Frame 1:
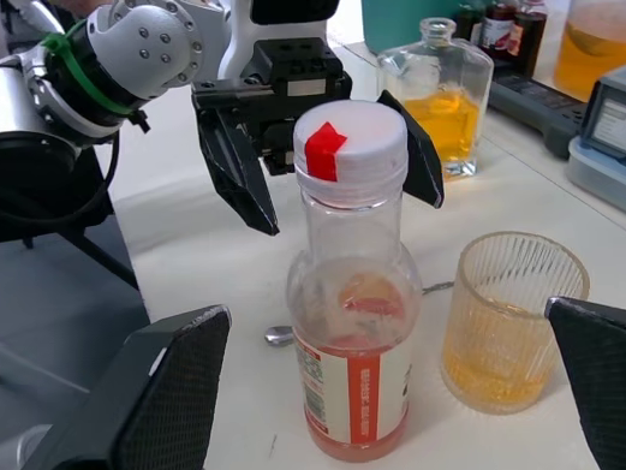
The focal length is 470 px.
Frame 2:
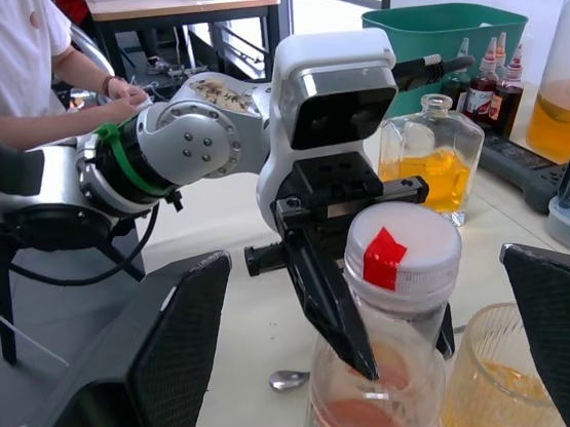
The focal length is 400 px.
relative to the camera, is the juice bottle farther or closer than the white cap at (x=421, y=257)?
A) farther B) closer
A) farther
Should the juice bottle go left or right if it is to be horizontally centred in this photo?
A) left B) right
A) left
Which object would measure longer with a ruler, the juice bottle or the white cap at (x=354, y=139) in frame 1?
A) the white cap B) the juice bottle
B) the juice bottle
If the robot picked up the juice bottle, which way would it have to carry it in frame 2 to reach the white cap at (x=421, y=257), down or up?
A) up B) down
B) down
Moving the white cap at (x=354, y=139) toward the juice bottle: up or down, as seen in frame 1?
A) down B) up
A) down
